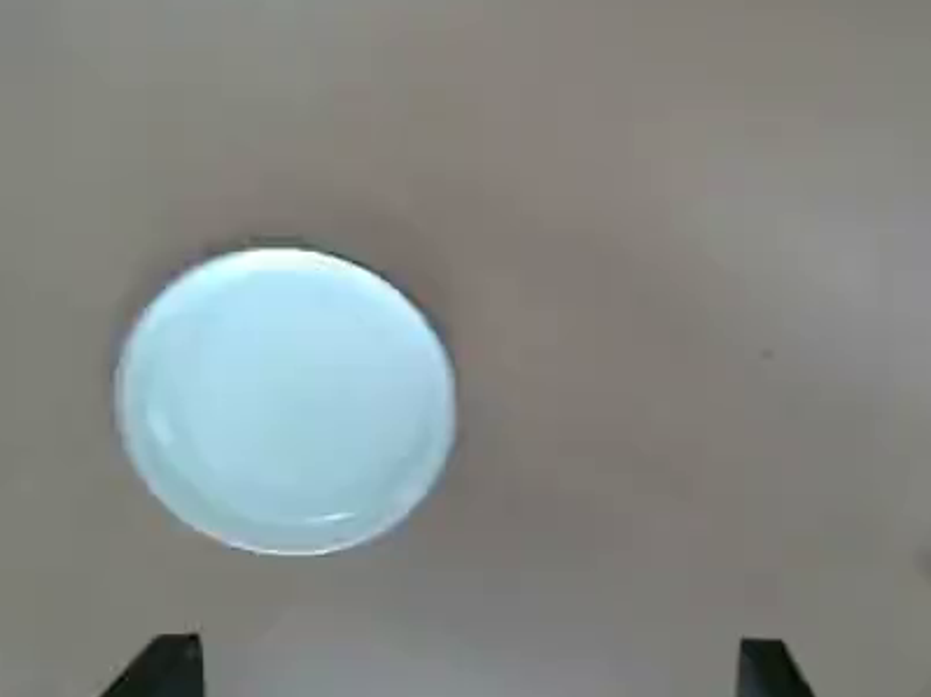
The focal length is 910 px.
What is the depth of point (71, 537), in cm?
54.7
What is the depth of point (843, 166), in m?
0.527
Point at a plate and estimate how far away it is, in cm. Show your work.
Position in the image: (283, 385)
Edges: (117, 400), (453, 400)
Span in pixels = 453 - 117 = 336 px
Real span ~ 19.0 cm
Distance = focal length * real span / span in pixels = 910 * 19.0 / 336 = 51.5 cm
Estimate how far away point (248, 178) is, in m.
0.496
